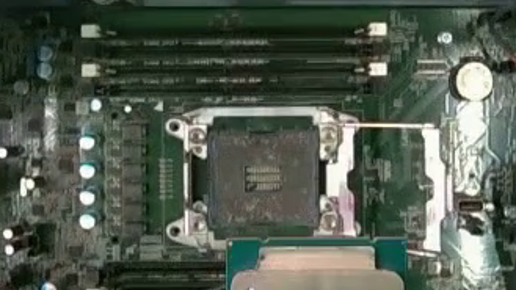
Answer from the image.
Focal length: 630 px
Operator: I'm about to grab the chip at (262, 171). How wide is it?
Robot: The physical width of the chip at (262, 171) comes out to 0.057 metres.
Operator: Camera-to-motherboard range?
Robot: From where the picture was taken, the motherboard is about 0.333 metres away.
